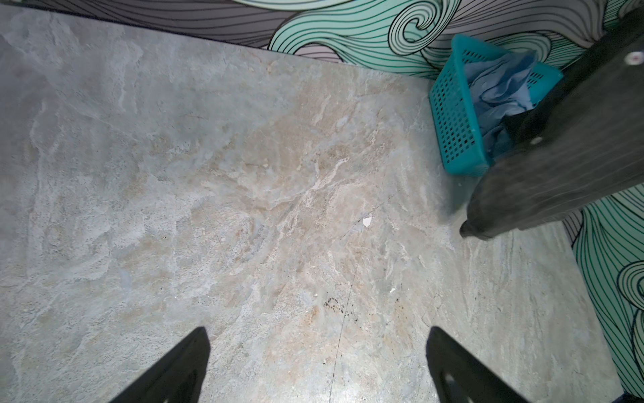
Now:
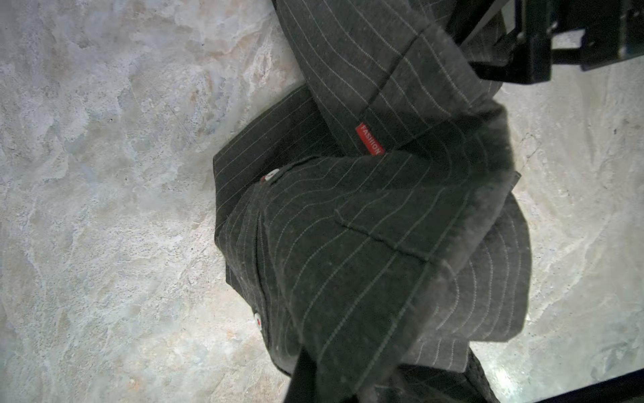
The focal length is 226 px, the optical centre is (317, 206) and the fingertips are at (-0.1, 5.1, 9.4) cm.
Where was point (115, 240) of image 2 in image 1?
[129, 346]
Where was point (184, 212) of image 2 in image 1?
[206, 325]
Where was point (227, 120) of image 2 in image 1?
[259, 254]
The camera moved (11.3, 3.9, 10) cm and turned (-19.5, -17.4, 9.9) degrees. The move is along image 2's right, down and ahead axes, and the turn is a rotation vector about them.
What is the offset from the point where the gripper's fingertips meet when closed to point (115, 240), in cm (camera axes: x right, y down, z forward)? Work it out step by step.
Match in image 1: (129, 346)
Lens distortion: small
Corrected for the turn = (129, 346) rotated by (19.5, 17.4, -9.9) degrees = (253, 259)
Parallax in x = 253 - 115 = 138 px
Pixels from centre = 253 - 317 = -64 px
Depth = (focal length * move right - pixels from centre * move ahead) / parallax = (226 * 11.3 - (-64) * 10) / 138 = (2553.8 - (-640)) / 138 = 3193.8 / 138 = 23.1 cm
Right of the camera ≈ -20.7 cm
Down from the camera ≈ 3.2 cm
From the fingertips = (right, down, depth) - fingertips = (-20.7, 3.2, 23.1) - (-0.1, 5.1, 9.4) = (-20.6, -1.9, 13.7) cm
If I closed now, would that point be between the fingertips? no
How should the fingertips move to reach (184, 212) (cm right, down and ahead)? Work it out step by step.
Match in image 1: (206, 325)
Lens distortion: small
Corrected for the turn = (206, 325) rotated by (19.5, 17.4, -9.9) degrees = (301, 242)
Parallax in x = 301 - 184 = 117 px
Pixels from centre = 301 - 317 = -16 px
Depth = (focal length * move right - pixels from centre * move ahead) / parallax = (226 * 11.3 - (-16) * 10) / 117 = (2553.8 - (-160)) / 117 = 2713.8 / 117 = 23.2 cm
Right of the camera = (x - centre x) * depth / focal length = (184 - 317) * 23.2 / 226 = -13.7 cm
Down from the camera = (y - centre y) * depth / focal length = (212 - 206) * 23.2 / 226 = 0.6 cm
From the fingertips = (right, down, depth) - fingertips = (-13.7, 0.6, 23.2) - (-0.1, 5.1, 9.4) = (-13.6, -4.5, 13.8) cm
If I closed now, would that point be between the fingertips? no
